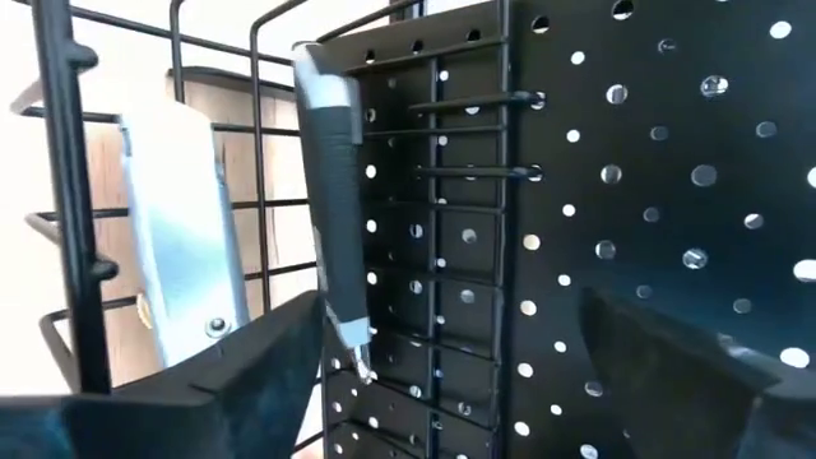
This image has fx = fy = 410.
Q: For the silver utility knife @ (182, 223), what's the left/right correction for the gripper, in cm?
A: Should be 7.9 centimeters left.
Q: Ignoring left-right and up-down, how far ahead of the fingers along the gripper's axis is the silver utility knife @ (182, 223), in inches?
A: 0.9 inches in the pointing direction.
